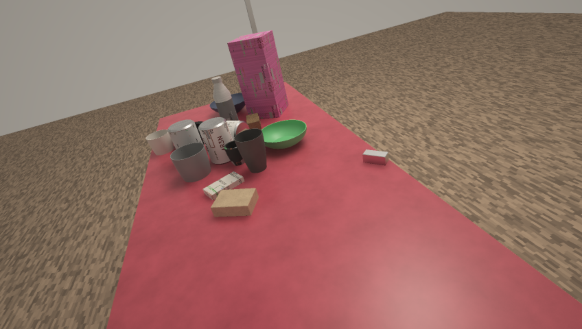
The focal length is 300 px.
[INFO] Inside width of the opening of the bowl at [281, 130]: 133 mm
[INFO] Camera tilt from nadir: 60 degrees
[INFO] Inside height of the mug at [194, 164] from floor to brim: 62 mm
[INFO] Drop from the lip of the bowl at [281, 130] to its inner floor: 36 mm
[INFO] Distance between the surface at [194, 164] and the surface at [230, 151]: 94 mm
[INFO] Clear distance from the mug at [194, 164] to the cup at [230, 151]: 46 mm
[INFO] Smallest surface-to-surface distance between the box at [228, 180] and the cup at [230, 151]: 45 mm
